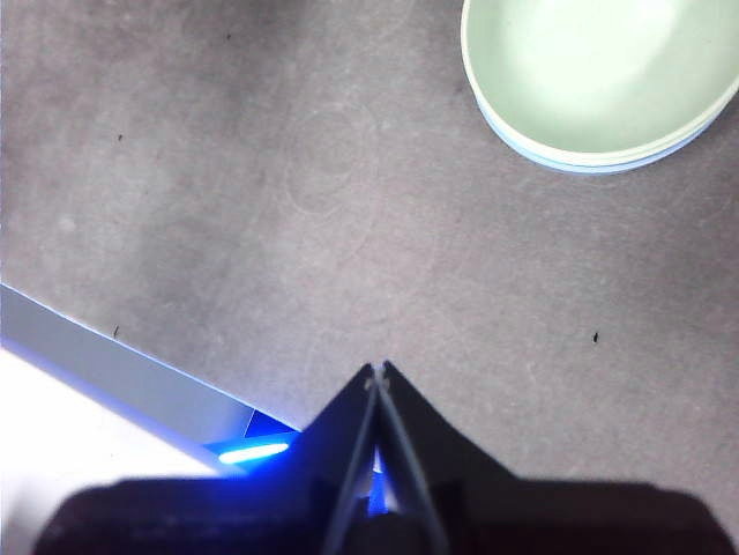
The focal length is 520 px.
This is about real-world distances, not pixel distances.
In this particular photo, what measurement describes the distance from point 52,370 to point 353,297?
0.269 m

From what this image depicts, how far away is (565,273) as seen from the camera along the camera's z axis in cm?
32.3

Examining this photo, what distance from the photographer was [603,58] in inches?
12.49

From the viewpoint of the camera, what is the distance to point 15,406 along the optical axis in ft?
1.428

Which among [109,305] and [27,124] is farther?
[27,124]

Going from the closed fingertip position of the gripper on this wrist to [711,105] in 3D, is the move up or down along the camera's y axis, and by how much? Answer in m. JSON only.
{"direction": "up", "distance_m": 0.104}

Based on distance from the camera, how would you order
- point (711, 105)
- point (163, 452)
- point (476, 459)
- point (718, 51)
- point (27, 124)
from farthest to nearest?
point (27, 124) > point (163, 452) > point (718, 51) > point (711, 105) > point (476, 459)

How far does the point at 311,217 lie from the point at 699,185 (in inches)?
9.74

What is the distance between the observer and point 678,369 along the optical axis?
30.0cm

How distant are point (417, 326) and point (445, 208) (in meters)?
0.081

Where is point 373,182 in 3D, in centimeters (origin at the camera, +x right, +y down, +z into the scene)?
(-0.4, -6.6, 36.6)

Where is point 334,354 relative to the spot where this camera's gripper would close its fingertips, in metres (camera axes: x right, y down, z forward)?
(-0.031, 0.029, 0.227)

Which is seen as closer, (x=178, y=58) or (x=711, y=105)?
(x=711, y=105)

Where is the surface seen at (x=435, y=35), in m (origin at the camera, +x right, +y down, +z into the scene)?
(0.040, -0.168, 0.364)

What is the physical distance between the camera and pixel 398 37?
1.222ft

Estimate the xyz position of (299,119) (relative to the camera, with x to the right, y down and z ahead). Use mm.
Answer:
(-59, -116, 387)

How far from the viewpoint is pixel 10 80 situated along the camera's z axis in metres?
0.478

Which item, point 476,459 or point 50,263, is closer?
point 476,459

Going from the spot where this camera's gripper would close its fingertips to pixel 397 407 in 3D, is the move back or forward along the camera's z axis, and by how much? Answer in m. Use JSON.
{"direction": "back", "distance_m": 0.029}

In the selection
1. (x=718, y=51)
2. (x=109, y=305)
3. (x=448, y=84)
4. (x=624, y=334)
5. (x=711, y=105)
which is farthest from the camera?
(x=109, y=305)

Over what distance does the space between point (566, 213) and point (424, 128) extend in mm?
111

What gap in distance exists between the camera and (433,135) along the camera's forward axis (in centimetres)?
35.7

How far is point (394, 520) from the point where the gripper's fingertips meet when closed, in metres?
0.057

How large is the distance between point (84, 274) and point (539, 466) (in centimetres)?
37.5

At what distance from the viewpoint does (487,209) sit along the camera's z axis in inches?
13.45

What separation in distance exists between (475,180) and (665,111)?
0.375ft

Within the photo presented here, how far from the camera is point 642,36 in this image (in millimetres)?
300
